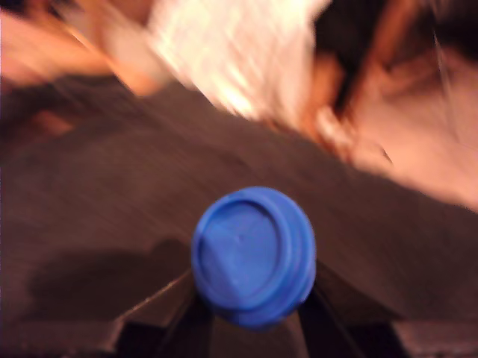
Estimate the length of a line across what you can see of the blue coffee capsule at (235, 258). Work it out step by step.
Physical size: about 3.2 cm
Edge pixels: (191, 258), (316, 258)
Apparent size = 316 - 191 = 125 px
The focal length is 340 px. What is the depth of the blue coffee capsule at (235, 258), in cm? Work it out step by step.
Distance from the camera = focal length * physical size / apparent size = 340 * 3.2 / 125 = 8.7 cm
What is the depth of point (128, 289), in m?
0.25
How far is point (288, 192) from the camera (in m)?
0.32
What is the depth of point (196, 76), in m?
0.60
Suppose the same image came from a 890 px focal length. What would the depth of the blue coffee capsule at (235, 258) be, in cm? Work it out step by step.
Distance from the camera = focal length * physical size / apparent size = 890 * 3.2 / 125 = 22.8 cm
